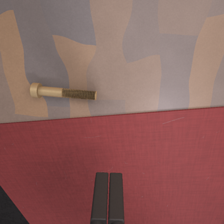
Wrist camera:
### In this picture, how far from the camera is the point at (222,109), in millimetres? Leave out the unit.
150

### Range to the bolt at (60,92), in millimetres? Leave out the unit.
141

### Pick the nearer of the point at (220,139) and the point at (11,195).
point at (220,139)

### Could you check which is nearer to the camera, the point at (178,106) or the point at (16,29)?
point at (16,29)

### The point at (135,134) — depth, in millimetres? Leave out the unit.
170

### From where this photo was taken, how far away is the point at (43,142), in millimetres? Leave out the unit.
184

